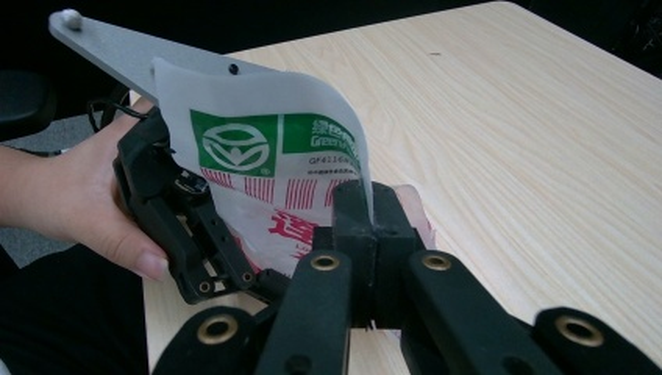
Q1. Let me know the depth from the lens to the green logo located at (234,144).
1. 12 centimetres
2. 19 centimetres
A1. 1

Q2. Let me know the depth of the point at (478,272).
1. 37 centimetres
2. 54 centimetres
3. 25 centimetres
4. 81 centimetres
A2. 3

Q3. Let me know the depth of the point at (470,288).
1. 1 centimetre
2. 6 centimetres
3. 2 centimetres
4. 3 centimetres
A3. 2

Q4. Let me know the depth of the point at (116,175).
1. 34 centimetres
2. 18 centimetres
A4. 2

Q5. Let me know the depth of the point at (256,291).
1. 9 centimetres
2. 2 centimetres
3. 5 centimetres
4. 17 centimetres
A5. 4

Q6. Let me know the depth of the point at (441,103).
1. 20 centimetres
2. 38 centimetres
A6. 2

